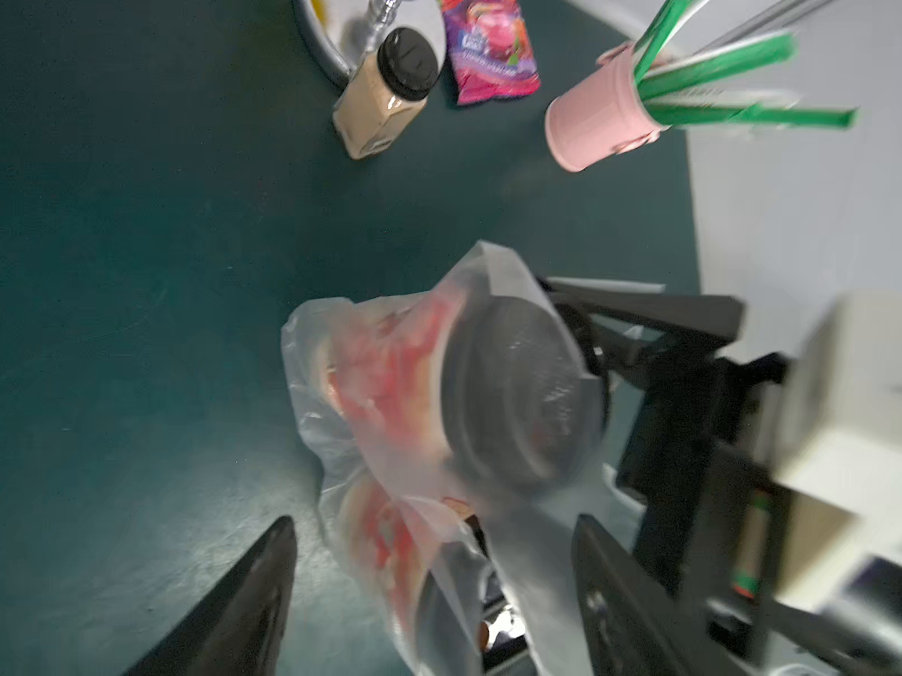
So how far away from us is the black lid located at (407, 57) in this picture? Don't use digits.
Ten inches
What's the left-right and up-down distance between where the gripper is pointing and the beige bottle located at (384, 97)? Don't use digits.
Left one inch, up four inches
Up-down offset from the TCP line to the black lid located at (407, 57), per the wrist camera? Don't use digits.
Up five inches
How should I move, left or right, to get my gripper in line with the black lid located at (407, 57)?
Left
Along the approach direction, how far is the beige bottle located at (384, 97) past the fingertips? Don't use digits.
Ten inches
